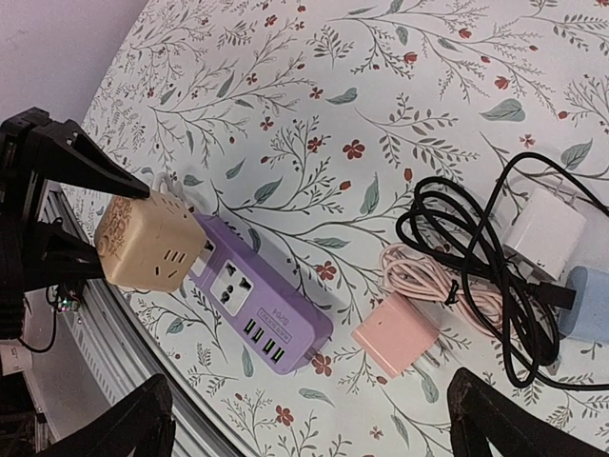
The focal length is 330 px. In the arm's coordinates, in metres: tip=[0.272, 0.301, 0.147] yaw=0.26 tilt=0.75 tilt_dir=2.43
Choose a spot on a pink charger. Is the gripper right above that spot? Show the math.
Pink charger: at (396, 333)
Going straight down, the gripper lands at: (392, 336)
Gap right in the picture ~ 0.002 m
Gap up in the picture ~ 0.001 m
Picture right, in the arm's axes = (cos(yaw), sin(yaw)) = (cos(0.26), sin(0.26)) = (0.966, 0.257)
Picture up, in the arm's axes = (-sin(yaw), cos(yaw)) = (-0.257, 0.966)
Move = gap right * picture right + gap up * picture up = 0.002 * (0.966, 0.257) + 0.001 * (-0.257, 0.966) = (0.002, 0.001) m
Goal = tip + move = (0.272, 0.301) + (0.002, 0.001) = (0.274, 0.302) m
Distance to move = sqrt(0.002**2 + 0.001**2) = 0.002 m
Lined up (within 0.02 m)? 0.002 < 0.02, so yes
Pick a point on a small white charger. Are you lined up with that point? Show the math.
Small white charger: at (544, 235)
Going straight down, the gripper lands at: (392, 336)
Gap right in the picture ~ 0.098 m
Gap up in the picture ~ 0.054 m
Picture right, in the arm's axes = (cos(yaw), sin(yaw)) = (cos(0.26), sin(0.26)) = (0.966, 0.257)
Picture up, in the arm's axes = (-sin(yaw), cos(yaw)) = (-0.257, 0.966)
Move = gap right * picture right + gap up * picture up = 0.098 * (0.966, 0.257) + 0.054 * (-0.257, 0.966) = (0.081, 0.077) m
Goal = tip + move = (0.272, 0.301) + (0.081, 0.077) = (0.353, 0.378) m
Distance to move = sqrt(0.081**2 + 0.077**2) = 0.112 m
Lined up (within 0.02 m)? 0.112 >= 0.02, so no
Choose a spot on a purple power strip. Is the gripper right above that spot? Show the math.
Purple power strip: at (280, 324)
Going straight down, the gripper lands at: (392, 336)
Gap right in the picture ~ -0.079 m
Gap up in the picture ~ 0.007 m
Picture right, in the arm's axes = (cos(yaw), sin(yaw)) = (cos(0.26), sin(0.26)) = (0.966, 0.257)
Picture up, in the arm's axes = (-sin(yaw), cos(yaw)) = (-0.257, 0.966)
Move = gap right * picture right + gap up * picture up = -0.079 * (0.966, 0.257) + 0.007 * (-0.257, 0.966) = (-0.078, -0.014) m
Goal = tip + move = (0.272, 0.301) + (-0.078, -0.014) = (0.194, 0.287) m
Distance to move = sqrt((-0.078)**2 + (-0.014)**2) = 0.079 m
Lined up (within 0.02 m)? 0.079 >= 0.02, so no
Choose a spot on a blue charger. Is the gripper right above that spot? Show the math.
Blue charger: at (582, 319)
Going straight down, the gripper lands at: (392, 336)
Gap right in the picture ~ 0.119 m
Gap up in the picture ~ 0.004 m
Picture right, in the arm's axes = (cos(yaw), sin(yaw)) = (cos(0.26), sin(0.26)) = (0.966, 0.257)
Picture up, in the arm's axes = (-sin(yaw), cos(yaw)) = (-0.257, 0.966)
Move = gap right * picture right + gap up * picture up = 0.119 * (0.966, 0.257) + 0.004 * (-0.257, 0.966) = (0.114, 0.034) m
Goal = tip + move = (0.272, 0.301) + (0.114, 0.034) = (0.386, 0.335) m
Distance to move = sqrt(0.114**2 + 0.034**2) = 0.119 m
Lined up (within 0.02 m)? 0.119 >= 0.02, so no
